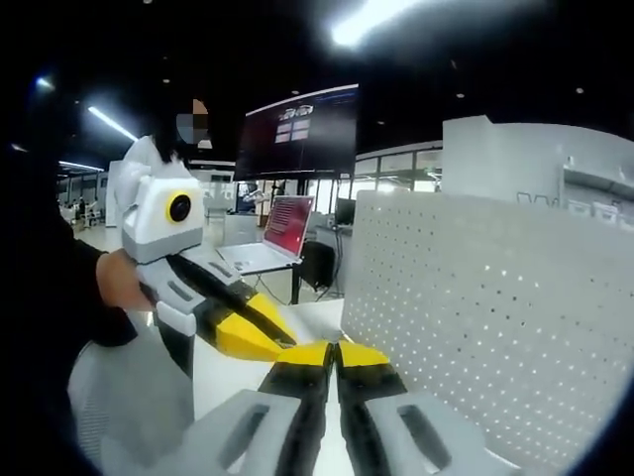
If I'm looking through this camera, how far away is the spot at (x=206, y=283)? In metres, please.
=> 0.145 m
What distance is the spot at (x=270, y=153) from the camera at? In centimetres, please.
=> 76.1 cm
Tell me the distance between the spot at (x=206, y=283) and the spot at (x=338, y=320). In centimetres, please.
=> 50.2 cm
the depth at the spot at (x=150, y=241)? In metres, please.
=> 0.112 m
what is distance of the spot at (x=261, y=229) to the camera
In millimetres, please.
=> 4573 mm
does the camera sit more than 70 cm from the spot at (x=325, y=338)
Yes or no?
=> no
